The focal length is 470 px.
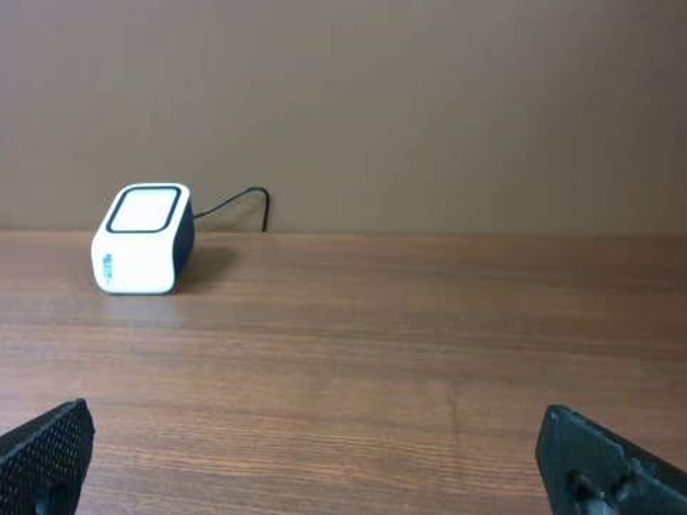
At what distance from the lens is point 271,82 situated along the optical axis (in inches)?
21.69

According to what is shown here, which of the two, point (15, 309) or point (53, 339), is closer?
point (53, 339)

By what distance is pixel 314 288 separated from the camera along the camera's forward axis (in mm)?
499

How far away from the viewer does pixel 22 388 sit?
35.9cm

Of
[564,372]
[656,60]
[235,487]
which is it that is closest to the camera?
[235,487]

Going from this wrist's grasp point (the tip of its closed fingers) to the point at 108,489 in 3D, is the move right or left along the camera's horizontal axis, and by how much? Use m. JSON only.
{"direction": "left", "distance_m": 0.142}

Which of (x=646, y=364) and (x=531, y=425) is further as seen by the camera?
(x=646, y=364)

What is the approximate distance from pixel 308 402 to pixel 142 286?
0.801ft

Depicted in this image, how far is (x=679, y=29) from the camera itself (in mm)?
510

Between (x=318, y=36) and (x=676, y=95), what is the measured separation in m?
0.41

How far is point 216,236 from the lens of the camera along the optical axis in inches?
24.45

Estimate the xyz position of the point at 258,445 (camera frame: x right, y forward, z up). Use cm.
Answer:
(-5.8, 31.3, -12.8)

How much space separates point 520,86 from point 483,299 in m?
0.25

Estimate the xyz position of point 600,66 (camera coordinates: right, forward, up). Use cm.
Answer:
(28.4, 52.9, 21.2)

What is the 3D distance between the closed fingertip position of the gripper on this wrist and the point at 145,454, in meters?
0.27

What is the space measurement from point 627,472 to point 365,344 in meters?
0.35

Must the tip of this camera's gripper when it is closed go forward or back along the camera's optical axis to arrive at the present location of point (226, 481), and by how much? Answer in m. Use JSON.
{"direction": "forward", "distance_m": 0.193}

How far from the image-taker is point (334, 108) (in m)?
0.56

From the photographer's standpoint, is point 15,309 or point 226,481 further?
point 15,309

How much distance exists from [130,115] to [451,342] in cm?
47.6

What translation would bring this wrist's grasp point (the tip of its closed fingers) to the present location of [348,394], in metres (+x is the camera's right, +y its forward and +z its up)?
(0.010, 0.265, -0.071)

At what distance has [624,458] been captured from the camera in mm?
73

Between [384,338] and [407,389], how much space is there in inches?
2.62

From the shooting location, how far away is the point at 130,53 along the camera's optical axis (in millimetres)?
542

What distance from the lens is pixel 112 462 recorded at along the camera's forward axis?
29.8cm

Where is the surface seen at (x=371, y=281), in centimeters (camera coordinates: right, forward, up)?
(3.0, 51.5, -2.6)

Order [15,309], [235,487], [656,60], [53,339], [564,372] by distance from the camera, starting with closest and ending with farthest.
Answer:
[235,487] < [564,372] < [53,339] < [15,309] < [656,60]
